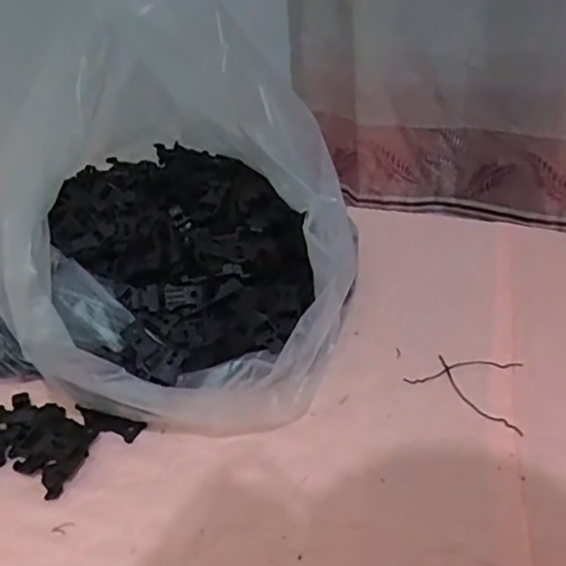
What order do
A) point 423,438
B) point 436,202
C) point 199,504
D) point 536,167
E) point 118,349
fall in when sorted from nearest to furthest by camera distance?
point 199,504
point 423,438
point 118,349
point 536,167
point 436,202

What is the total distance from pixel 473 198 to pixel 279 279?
0.754 metres

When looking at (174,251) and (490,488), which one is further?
(174,251)

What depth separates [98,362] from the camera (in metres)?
0.402

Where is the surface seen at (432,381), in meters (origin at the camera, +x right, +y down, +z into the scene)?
(0.119, 0.079, 0.470)

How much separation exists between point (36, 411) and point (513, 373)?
37.7cm

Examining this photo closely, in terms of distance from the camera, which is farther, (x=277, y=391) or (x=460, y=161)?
(x=460, y=161)

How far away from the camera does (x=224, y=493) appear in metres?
0.387

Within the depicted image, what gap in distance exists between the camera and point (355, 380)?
0.477 m

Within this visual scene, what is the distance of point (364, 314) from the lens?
53.9 cm

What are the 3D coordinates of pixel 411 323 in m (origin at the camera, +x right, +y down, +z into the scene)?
(0.117, 0.037, 0.536)

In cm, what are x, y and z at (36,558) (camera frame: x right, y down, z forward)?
(-14.9, 16.6, 35.5)

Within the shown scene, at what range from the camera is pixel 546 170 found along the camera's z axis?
1.054m

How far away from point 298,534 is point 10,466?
8.15 inches

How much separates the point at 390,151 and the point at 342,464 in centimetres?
78.9

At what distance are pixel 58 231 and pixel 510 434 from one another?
1.318 feet

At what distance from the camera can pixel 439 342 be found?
0.506 metres

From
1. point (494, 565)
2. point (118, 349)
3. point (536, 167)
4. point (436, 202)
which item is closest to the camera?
point (494, 565)

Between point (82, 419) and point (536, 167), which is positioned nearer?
point (82, 419)

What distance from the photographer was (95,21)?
49.2cm

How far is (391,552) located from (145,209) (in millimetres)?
345

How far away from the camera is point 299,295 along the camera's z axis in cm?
49.7

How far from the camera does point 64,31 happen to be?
49.8cm
